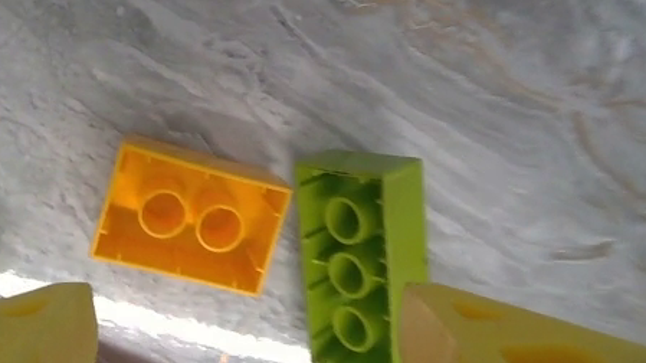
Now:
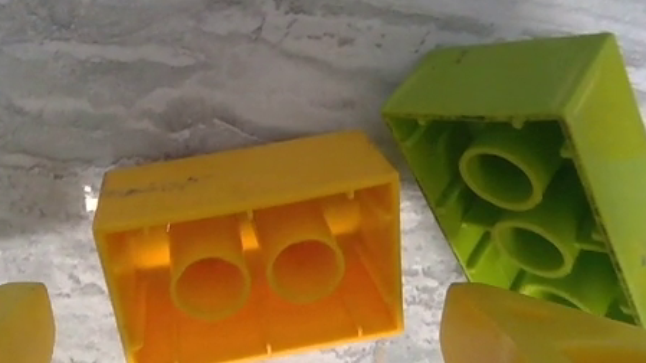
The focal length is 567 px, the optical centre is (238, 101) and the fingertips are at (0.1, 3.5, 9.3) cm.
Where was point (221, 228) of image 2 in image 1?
[184, 181]
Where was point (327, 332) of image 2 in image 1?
[214, 276]
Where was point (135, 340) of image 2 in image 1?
[104, 228]
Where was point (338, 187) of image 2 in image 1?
[258, 183]
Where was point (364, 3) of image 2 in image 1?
[305, 106]
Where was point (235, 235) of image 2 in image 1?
[191, 188]
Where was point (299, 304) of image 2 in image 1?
[205, 253]
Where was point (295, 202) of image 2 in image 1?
[233, 180]
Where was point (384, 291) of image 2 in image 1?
[257, 264]
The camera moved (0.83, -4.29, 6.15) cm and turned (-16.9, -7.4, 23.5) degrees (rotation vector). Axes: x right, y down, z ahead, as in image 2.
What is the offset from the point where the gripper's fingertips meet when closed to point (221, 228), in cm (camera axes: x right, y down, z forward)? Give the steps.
Match in image 1: (184, 181)
Lens distortion: small
With the camera's turn undone = (184, 181) rotated by (16.9, 7.4, -23.5) degrees = (258, 17)
Parallax in y = 17 − 228 = -211 px
Pixels from centre = 17 − 101 = -84 px
Depth = (focal length × move down − pixels from centre × move ahead) / parallax = (567 × (-4.29) − (-84) × 6.15) / (-211) = (-2432.43 − (-516.6)) / (-211) = -1915.83 / (-211) = 9.1 cm
Right of the camera = (x − centre x) × depth / focal length = (221 − 238) × 9.1 / 567 = -0.3 cm
Down from the camera = (y − centre y) × depth / focal length = (228 − 101) × 9.1 / 567 = 2.0 cm
Offset = (right, down, depth) − fingertips = (-0.3, 2.0, 9.1) − (0.1, 3.5, 9.3) = (-0.4, -1.5, -0.2) cm
Between the fingers? maybe
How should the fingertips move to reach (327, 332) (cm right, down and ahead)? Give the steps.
Match in image 1: (214, 276)
Lens distortion: small
With the camera's turn undone = (214, 276) rotated by (16.9, 7.4, -23.5) degrees = (321, 89)
Parallax in y = 89 − 332 = -243 px
Pixels from centre = 89 − 101 = -12 px
Depth = (focal length × move down − pixels from centre × move ahead) / parallax = (567 × (-4.29) − (-12) × 6.15) / (-243) = (-2432.43 − (-73.8)) / (-243) = -2358.63 / (-243) = 9.7 cm
Right of the camera = (x − centre x) × depth / focal length = (327 − 238) × 9.7 / 567 = 1.5 cm
Down from the camera = (y − centre y) × depth / focal length = (332 − 101) × 9.7 / 567 = 4.0 cm
Offset = (right, down, depth) − fingertips = (1.5, 4.0, 9.7) − (0.1, 3.5, 9.3) = (1.4, 0.5, 0.4) cm
Between the fingers? yes
